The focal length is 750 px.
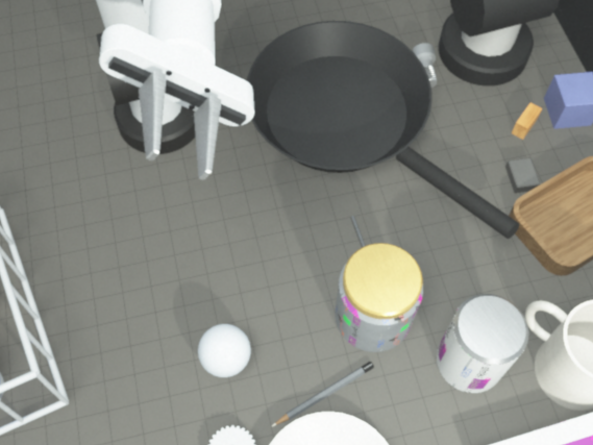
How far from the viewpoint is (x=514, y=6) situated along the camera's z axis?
0.907 metres

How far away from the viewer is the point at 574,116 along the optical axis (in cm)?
96.5

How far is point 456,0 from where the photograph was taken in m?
0.961

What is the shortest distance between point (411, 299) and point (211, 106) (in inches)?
11.92

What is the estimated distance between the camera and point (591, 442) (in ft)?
2.492

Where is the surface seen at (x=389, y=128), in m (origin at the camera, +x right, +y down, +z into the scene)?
(0.122, -0.123, 0.981)

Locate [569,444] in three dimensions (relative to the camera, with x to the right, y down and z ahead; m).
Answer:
(0.276, 0.224, 0.758)

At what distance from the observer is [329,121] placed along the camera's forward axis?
986 millimetres

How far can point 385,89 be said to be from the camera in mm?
1012

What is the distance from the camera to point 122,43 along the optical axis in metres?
0.544

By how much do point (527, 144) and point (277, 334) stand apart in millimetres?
415

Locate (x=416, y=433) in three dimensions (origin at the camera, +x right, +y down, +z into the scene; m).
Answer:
(0.128, 0.224, 0.800)

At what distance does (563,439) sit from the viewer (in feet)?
2.496

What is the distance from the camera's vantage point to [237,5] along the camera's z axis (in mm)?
1088

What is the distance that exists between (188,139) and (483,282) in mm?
408
